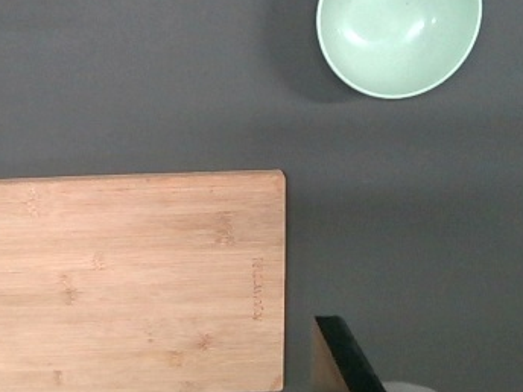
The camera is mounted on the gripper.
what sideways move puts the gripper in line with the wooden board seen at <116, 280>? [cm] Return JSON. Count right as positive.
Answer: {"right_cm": -5.2}
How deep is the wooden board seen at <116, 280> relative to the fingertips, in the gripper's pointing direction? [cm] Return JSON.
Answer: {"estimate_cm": 40.6}
